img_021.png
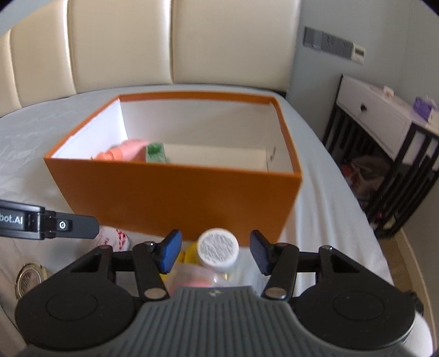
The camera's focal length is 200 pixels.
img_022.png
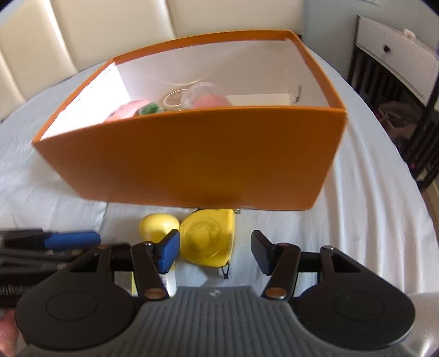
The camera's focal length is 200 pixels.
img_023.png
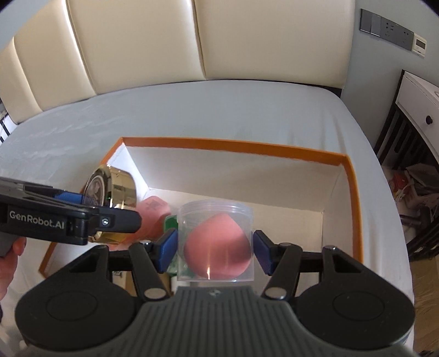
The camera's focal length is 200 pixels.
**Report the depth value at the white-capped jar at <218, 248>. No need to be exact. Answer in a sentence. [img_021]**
The camera is separated from the white-capped jar at <218, 248> by 7 inches.

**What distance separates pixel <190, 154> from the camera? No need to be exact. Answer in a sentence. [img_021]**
From where the picture was taken, pixel <190, 154> is about 15 inches away.

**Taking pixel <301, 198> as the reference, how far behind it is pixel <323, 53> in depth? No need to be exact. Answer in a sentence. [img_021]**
The additional distance from the camera to pixel <323, 53>, beyond pixel <301, 198>, is 14 inches.

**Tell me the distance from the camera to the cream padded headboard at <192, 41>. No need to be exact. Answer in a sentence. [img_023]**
The cream padded headboard at <192, 41> sits 20 inches from the camera.

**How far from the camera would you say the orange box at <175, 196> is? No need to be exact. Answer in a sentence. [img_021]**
The orange box at <175, 196> appears at a camera distance of 8 inches.

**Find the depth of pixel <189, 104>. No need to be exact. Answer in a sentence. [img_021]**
The distance between the lens and pixel <189, 104> is 13 inches.

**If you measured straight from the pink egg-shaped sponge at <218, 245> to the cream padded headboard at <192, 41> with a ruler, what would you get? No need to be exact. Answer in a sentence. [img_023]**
The Euclidean distance from the pink egg-shaped sponge at <218, 245> to the cream padded headboard at <192, 41> measures 24 inches.

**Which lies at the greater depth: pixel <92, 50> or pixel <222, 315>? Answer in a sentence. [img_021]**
Ranking pixel <92, 50> and pixel <222, 315> by depth, the farther comes out as pixel <92, 50>.

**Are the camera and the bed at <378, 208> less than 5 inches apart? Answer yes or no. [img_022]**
no

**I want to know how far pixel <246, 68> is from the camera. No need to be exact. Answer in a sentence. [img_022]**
The picture puts pixel <246, 68> at a depth of 11 inches.

